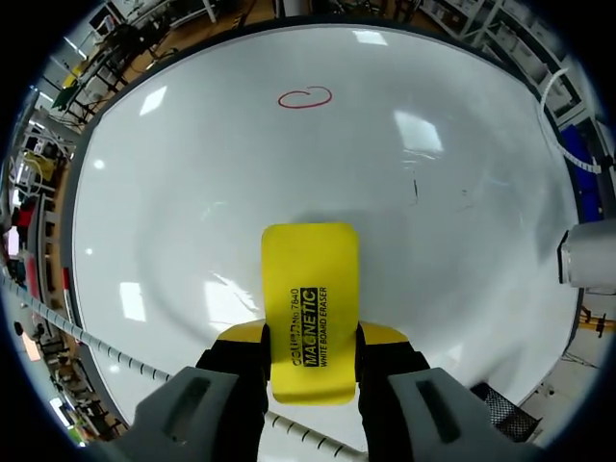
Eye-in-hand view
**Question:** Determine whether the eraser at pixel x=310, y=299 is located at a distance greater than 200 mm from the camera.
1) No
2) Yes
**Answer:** 1

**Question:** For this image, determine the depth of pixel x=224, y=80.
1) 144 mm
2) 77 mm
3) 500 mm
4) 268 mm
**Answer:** 1

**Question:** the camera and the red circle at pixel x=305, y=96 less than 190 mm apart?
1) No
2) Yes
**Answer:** 2

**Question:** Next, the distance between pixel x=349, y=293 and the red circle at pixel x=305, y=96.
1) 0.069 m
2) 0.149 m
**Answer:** 2

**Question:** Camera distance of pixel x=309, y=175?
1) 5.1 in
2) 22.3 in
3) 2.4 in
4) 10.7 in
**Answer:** 1

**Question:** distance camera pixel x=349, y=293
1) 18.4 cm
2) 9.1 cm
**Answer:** 2

